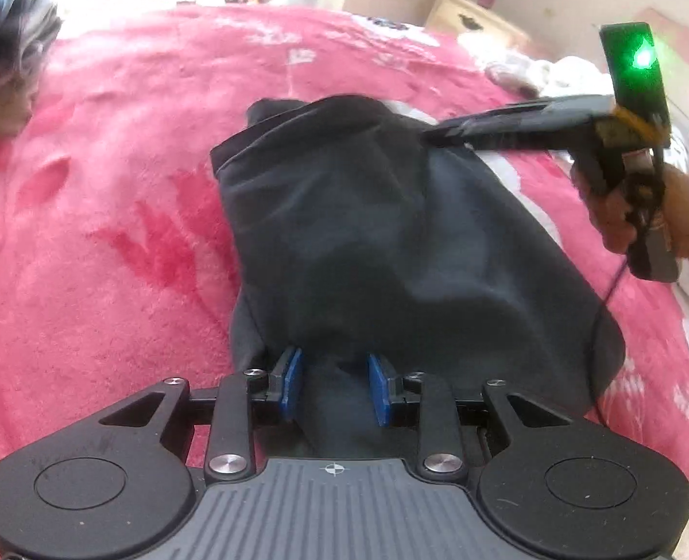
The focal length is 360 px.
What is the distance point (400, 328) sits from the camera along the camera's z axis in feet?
0.500

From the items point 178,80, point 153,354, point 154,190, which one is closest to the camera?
point 153,354

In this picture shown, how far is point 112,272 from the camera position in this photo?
0.160 m

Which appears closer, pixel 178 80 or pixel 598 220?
pixel 598 220

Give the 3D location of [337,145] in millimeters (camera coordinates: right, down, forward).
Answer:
(-3, -68, 174)

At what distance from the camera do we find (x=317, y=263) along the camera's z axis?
147mm

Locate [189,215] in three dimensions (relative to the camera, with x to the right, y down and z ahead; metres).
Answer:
(-0.090, -0.038, 0.195)

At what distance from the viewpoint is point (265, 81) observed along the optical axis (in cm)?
28.4

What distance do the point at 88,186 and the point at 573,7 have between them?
1.841 metres

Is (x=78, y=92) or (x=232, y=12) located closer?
(x=78, y=92)

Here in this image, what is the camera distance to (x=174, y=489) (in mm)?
51

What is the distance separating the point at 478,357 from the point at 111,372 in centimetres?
16.9

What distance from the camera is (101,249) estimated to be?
16.3 centimetres

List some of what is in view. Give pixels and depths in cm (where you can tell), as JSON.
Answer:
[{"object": "wooden cabinet", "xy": [471, 20], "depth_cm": 110.6}, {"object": "dark folded garment", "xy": [383, 246]}, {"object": "pink blanket", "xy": [93, 246], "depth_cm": 16.2}]

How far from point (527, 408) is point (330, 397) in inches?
3.10

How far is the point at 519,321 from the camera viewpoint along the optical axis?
6.76 inches

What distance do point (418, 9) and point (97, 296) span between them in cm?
180.2

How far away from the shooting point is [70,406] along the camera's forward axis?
0.379 feet
